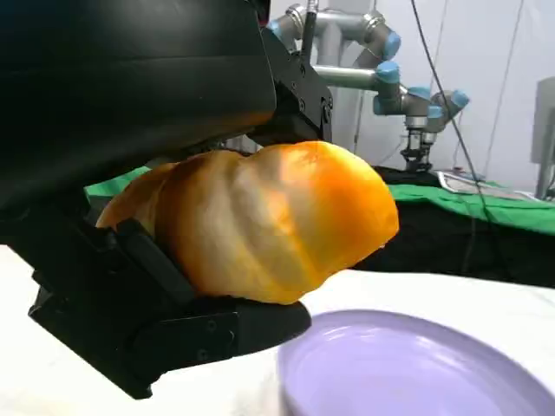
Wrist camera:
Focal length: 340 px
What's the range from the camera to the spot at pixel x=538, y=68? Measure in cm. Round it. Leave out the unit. 172
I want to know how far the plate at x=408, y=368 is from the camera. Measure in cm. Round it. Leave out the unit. 29
